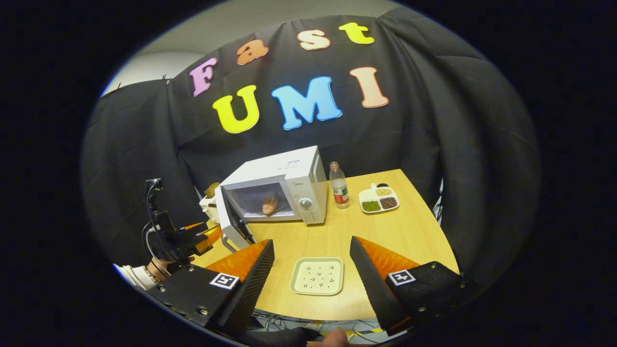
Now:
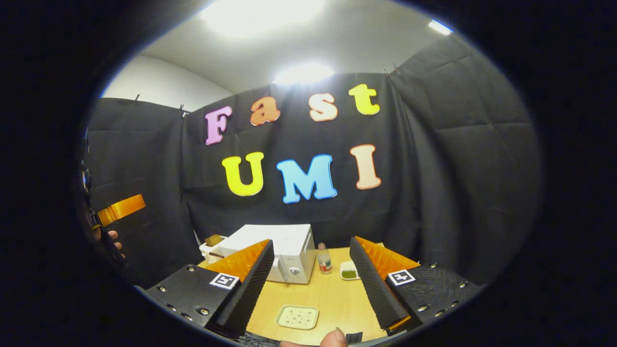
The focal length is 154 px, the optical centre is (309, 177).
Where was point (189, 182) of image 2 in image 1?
[182, 139]
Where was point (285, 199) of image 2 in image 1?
[286, 126]
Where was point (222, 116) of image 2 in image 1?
[208, 67]
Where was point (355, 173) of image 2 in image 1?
[358, 93]
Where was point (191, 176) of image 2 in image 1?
[183, 132]
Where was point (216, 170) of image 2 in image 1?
[207, 115]
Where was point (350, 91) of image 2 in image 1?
[340, 27]
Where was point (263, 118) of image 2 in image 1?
[251, 56]
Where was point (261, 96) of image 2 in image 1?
[246, 42]
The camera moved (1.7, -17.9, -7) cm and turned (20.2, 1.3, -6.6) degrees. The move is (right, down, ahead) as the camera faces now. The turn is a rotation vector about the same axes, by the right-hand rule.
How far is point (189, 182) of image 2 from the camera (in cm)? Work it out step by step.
Match in image 1: (182, 139)
Lens distortion: too large to triangulate
Depth ≈ 98.3 cm
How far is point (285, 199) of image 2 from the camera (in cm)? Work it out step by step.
Match in image 1: (286, 126)
Lens distortion: too large to triangulate
Depth ≈ 91.5 cm
